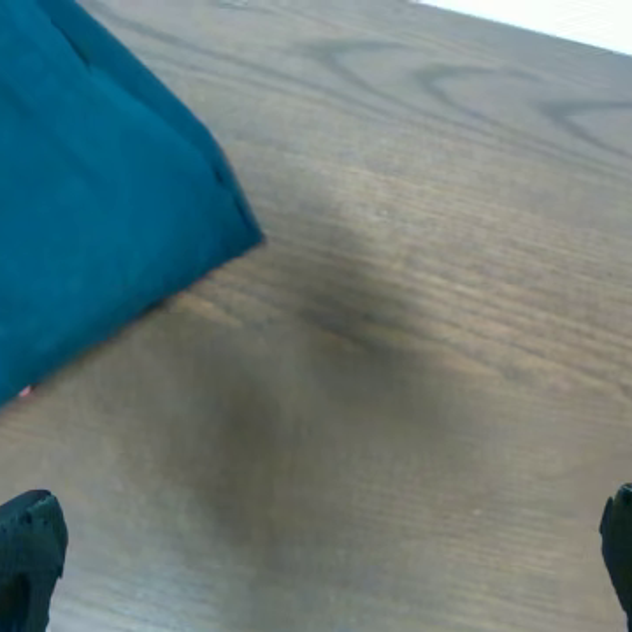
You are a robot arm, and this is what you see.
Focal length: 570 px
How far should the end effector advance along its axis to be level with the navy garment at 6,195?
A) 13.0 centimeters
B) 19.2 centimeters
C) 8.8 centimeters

B

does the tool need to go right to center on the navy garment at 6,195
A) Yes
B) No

B

